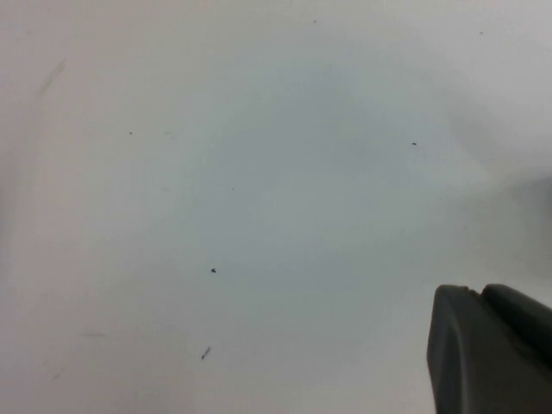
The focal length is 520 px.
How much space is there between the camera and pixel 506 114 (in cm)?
36.6

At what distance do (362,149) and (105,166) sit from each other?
0.183 m

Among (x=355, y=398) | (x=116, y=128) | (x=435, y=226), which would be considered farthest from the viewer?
(x=116, y=128)

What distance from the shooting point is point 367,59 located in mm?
429

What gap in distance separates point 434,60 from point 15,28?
14.77 inches

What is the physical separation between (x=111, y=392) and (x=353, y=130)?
0.764ft

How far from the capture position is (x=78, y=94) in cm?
43.0

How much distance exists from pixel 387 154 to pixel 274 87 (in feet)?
0.378

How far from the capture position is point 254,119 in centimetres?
39.7

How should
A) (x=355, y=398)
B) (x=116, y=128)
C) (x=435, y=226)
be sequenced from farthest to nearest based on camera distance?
(x=116, y=128), (x=435, y=226), (x=355, y=398)

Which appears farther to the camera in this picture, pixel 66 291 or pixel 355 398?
pixel 66 291

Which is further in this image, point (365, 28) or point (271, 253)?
point (365, 28)

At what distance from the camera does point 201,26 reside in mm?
480

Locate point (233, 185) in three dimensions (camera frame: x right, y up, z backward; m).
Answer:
(-0.030, 0.018, -0.356)

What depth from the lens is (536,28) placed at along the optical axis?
0.423 metres

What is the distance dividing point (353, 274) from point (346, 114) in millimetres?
142

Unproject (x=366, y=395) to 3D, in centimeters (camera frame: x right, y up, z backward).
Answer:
(4.2, -8.8, -25.3)

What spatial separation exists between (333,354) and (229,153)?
169mm

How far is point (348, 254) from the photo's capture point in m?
0.309

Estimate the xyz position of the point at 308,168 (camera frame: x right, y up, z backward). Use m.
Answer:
(0.021, 0.030, -0.358)

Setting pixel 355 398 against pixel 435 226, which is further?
pixel 435 226

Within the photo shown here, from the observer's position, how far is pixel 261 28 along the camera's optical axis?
0.471 meters

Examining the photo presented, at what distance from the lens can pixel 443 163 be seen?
0.346 metres
